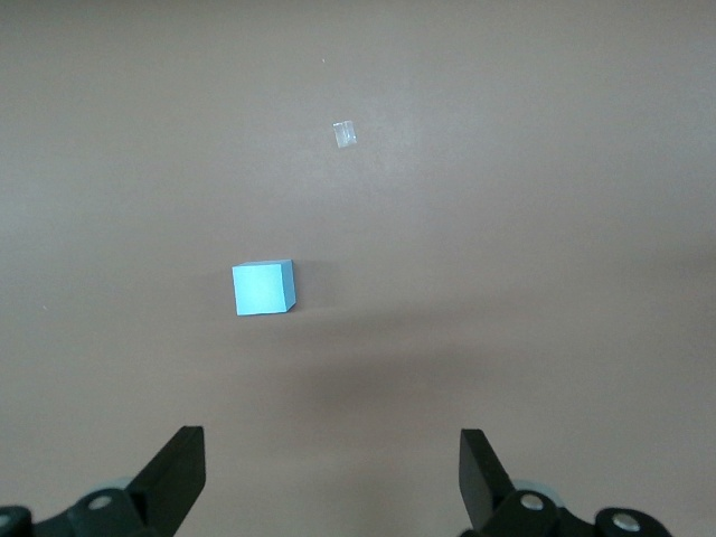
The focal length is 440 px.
Operator: What distance is the blue block at x=263, y=286 from the camera at? In inches, please. Digits only.
Robot: 20.4
Operator: How far is the spot at pixel x=605, y=104 from where the picture was taken? In inches, please. Digits only.
Robot: 20.8
Operator: Estimate the camera's range to the small pale scrap at x=346, y=133. In inches, please. Digits only.
Robot: 21.5
Operator: How far back from the lens is the spot at pixel x=691, y=294? In inches, please. Digits only.
Robot: 21.9
Operator: Estimate the distance from the camera to the spot at pixel x=478, y=345. In inches, please. Digits only.
Robot: 22.8
Operator: Could you work out the distance between the small pale scrap at x=346, y=133 and the blue block at x=263, y=286? In inches, please. Digits only.
Robot: 8.5
Operator: How far is the spot at pixel x=79, y=232 from where the picture was taken? In inches, please. Digits only.
Robot: 22.7
